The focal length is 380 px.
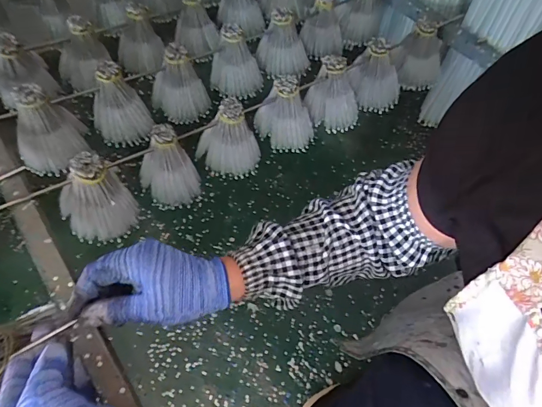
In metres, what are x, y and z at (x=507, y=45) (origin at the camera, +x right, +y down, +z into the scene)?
(0.418, -0.280, 0.674)

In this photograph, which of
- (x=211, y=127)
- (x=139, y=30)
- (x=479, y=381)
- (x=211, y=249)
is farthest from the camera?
(x=211, y=249)

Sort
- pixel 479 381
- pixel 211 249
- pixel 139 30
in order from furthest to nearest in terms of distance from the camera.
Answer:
pixel 211 249, pixel 139 30, pixel 479 381

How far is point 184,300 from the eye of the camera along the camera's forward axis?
1.147ft

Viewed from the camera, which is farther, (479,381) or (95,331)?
(95,331)

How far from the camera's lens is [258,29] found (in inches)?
28.99

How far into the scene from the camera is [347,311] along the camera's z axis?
2.449ft

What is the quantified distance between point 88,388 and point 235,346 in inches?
15.43

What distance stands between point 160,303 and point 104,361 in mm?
71

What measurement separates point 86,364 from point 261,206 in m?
0.561

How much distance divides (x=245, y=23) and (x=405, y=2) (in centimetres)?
33.3

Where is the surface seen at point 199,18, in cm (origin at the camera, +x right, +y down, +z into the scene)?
(-12.9, -33.4, 68.8)

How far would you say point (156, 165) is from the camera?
1.623ft

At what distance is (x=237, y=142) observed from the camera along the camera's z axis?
0.535 metres

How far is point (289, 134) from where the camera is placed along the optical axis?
1.943ft

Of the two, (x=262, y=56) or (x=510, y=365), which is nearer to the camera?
(x=510, y=365)

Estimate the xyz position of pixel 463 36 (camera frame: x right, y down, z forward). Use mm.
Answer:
(351, -304, 695)

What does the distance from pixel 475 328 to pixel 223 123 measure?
371 mm

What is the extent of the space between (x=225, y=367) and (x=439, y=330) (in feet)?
1.422

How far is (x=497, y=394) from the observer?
9.91 inches

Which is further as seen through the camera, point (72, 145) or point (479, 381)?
point (72, 145)

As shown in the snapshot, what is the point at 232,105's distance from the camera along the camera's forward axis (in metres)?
0.506

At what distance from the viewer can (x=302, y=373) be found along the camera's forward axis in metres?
0.680
